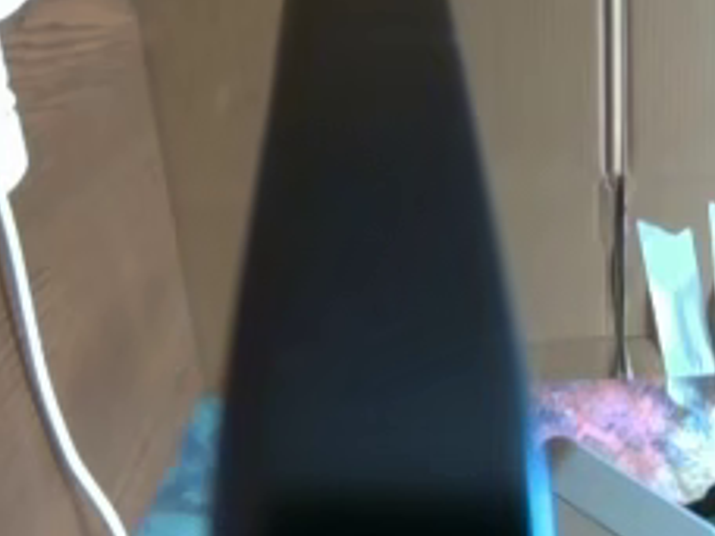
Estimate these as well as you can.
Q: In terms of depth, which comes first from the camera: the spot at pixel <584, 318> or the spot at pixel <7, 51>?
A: The spot at pixel <7, 51> is closer.
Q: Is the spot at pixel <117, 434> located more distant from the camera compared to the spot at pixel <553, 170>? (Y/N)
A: N
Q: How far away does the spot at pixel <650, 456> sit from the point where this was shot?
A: The spot at pixel <650, 456> sits about 108.0 cm away.
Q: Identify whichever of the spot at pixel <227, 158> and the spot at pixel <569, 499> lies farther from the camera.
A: I think the spot at pixel <227, 158>.
